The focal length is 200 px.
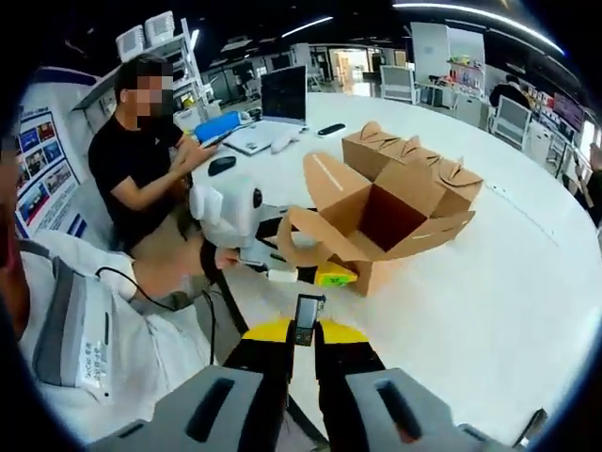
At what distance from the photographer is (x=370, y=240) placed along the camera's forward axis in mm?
295

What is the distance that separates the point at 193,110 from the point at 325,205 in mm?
2107

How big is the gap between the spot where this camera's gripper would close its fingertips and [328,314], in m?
0.116

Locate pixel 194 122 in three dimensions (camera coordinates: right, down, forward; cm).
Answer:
(-114.5, -108.2, 162.2)

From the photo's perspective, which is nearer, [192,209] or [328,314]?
[192,209]

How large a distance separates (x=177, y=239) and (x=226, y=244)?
61.4 cm

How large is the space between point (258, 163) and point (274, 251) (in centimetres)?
40.8

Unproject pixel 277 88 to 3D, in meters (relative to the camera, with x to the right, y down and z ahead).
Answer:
(-0.116, -0.585, 0.681)

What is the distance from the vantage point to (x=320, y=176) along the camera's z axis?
10.25 inches

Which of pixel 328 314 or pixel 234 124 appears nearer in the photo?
pixel 328 314

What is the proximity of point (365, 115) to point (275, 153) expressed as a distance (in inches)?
18.47

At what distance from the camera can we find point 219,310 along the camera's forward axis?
37.0 centimetres

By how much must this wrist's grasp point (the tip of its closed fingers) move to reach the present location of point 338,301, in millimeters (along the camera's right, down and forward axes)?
(32, 40, 111)

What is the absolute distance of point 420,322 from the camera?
19.3cm

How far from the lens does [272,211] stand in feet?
0.893

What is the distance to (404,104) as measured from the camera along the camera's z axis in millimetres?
868

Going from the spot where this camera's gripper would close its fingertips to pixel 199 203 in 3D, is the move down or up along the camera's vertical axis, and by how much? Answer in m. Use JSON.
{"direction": "up", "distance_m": 0.078}

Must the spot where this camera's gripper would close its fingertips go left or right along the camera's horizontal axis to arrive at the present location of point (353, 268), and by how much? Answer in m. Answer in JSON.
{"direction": "right", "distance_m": 0.045}

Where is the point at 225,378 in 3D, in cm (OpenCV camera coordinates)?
(-2.7, 5.2, 4.9)

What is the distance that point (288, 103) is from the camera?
26.51 inches

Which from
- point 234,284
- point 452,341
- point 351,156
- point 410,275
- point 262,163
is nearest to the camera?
point 452,341

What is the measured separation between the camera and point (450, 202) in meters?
0.239

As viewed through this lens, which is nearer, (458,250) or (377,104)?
(458,250)

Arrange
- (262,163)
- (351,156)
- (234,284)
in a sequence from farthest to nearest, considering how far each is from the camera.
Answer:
(262,163) → (351,156) → (234,284)

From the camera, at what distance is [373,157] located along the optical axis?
1.129 feet

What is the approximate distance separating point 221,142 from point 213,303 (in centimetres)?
71.0

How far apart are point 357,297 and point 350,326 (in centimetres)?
4.1
